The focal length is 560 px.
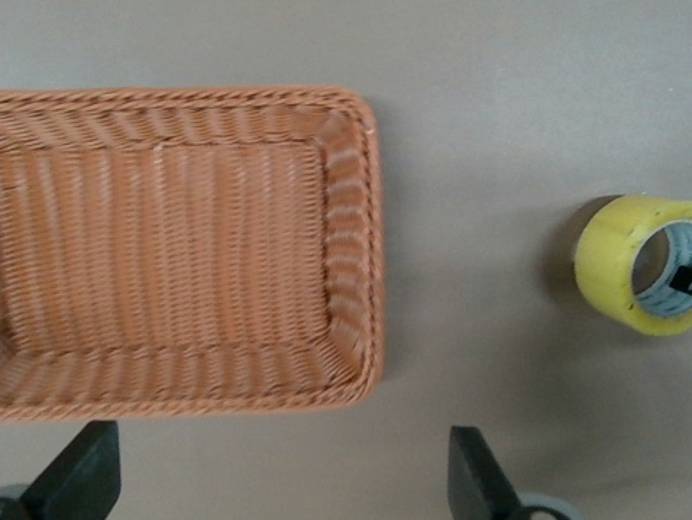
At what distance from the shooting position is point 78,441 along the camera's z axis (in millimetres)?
134

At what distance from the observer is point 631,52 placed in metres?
0.484

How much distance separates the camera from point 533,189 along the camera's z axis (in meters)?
0.495

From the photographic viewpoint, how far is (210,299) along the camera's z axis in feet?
1.566

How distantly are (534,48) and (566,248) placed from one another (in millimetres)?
175

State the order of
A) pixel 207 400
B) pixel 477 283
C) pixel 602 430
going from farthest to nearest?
pixel 602 430, pixel 477 283, pixel 207 400

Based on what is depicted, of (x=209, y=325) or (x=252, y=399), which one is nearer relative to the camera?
(x=252, y=399)

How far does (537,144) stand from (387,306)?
0.191 metres

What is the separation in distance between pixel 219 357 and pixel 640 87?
43.1 cm

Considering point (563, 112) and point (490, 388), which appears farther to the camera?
point (490, 388)

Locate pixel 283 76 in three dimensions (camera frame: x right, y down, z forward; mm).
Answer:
(-52, -151, 453)

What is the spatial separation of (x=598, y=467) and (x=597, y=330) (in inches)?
5.27

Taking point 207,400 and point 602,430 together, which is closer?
point 207,400

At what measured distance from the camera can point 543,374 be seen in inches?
20.66

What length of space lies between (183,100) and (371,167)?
5.69 inches

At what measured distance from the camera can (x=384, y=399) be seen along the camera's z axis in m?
0.512

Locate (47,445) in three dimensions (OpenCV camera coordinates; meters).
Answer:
(-0.264, 0.164, 0.485)

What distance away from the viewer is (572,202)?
501mm

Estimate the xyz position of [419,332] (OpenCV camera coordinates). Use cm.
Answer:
(6.4, 6.4, 50.5)

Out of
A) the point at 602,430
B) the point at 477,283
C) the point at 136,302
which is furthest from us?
the point at 602,430

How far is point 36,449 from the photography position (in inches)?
19.10

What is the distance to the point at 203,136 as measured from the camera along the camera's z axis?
1.456 ft

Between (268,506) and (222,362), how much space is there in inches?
5.86
